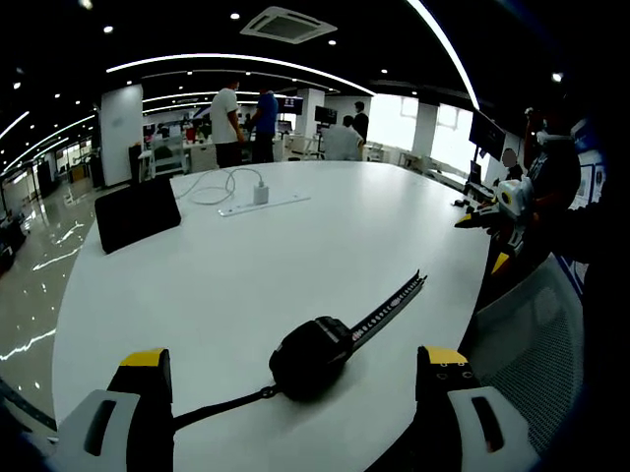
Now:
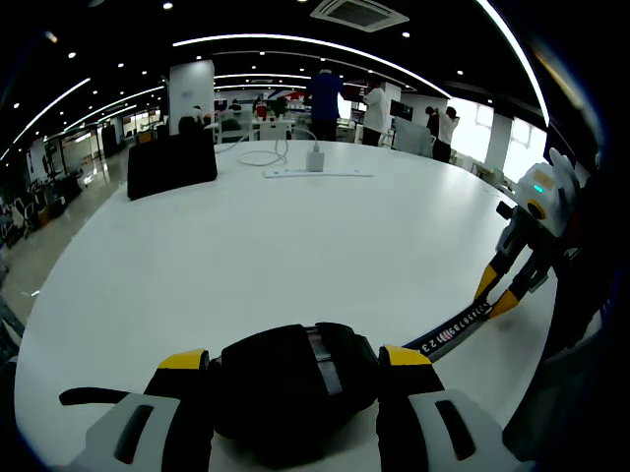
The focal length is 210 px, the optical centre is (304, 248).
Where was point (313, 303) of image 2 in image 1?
[300, 311]
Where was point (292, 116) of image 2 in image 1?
[221, 135]
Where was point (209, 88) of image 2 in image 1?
[138, 113]
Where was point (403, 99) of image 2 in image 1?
[327, 103]
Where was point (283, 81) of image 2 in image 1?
[208, 98]
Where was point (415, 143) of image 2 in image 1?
[342, 144]
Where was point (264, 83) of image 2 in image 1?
[190, 102]
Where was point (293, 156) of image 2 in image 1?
[241, 191]
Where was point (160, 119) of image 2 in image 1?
[92, 151]
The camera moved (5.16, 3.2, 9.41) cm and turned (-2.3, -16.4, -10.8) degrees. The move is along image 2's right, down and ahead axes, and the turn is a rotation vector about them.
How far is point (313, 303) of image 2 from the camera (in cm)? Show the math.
Match in image 1: (300, 311)
Lens distortion: small
Corrected for the turn = (300, 311) rotated by (2.3, 16.4, 10.8) degrees = (349, 307)
Shift in x = 349 - 313 = 36 px
Pixels from centre = 349 - 304 = 45 px
Depth = (focal length · move right - pixels from centre · move ahead) / shift = (210 · 5.16 - 45 · 9.41) / 36 = (1083.6 - 423.45) / 36 = 660.15 / 36 = 18.3 cm
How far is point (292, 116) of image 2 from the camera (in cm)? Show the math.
Match in image 1: (221, 135)
Lens distortion: too large to triangulate
Estimated depth ≈ 310.9 cm
